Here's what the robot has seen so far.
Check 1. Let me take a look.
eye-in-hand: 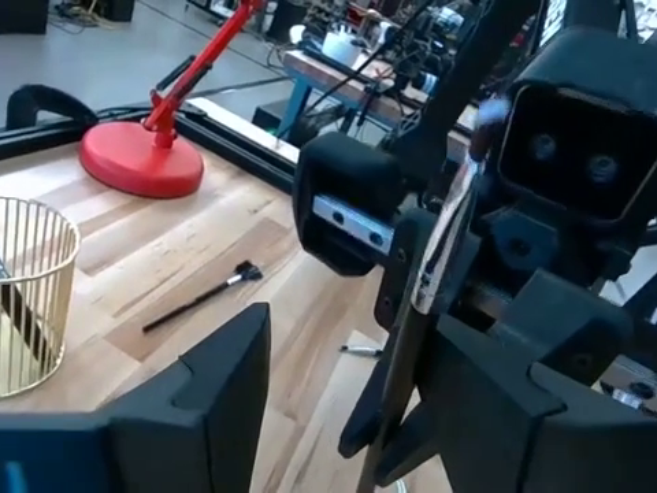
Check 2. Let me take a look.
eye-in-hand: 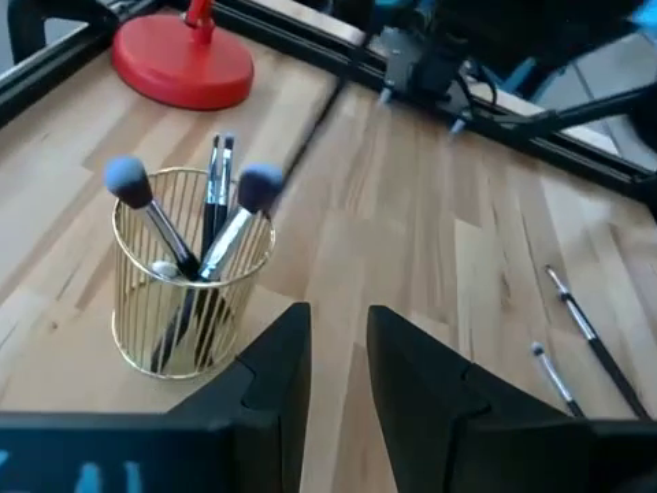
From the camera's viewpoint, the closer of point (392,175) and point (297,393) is point (297,393).
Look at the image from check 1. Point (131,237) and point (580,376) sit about 0.413 m from each other.
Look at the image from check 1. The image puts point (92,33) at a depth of 3.572 m.
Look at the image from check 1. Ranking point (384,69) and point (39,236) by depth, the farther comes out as point (384,69).
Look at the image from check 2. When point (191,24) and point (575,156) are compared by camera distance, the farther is point (575,156).
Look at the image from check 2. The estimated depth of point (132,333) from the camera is 0.251 m.
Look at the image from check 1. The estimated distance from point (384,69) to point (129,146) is 1.323 m.
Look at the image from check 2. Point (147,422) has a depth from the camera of 0.034 m.
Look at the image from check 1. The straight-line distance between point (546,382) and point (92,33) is 4.409 m.
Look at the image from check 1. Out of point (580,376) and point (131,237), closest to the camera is point (580,376).
